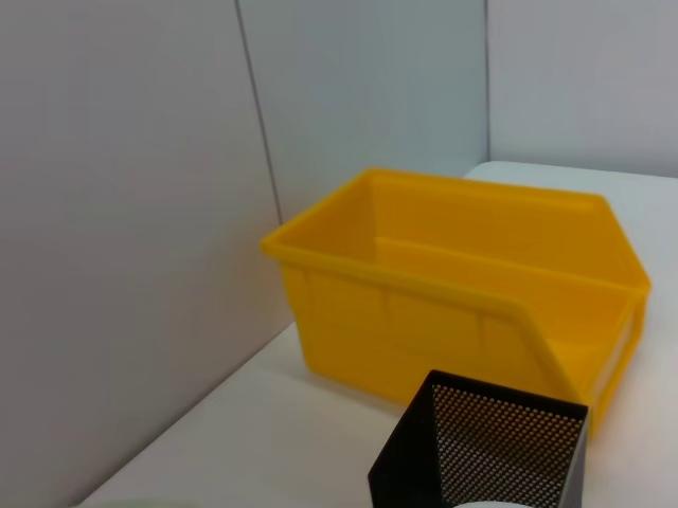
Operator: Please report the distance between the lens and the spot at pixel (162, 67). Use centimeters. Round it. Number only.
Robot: 40
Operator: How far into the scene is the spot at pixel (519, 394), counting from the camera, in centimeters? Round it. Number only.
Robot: 29
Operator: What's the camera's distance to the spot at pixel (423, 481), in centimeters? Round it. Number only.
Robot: 32
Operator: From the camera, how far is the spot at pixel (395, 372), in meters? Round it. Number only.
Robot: 0.43
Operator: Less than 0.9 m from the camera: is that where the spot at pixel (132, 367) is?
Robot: yes
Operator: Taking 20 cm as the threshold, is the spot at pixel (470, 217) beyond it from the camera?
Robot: yes
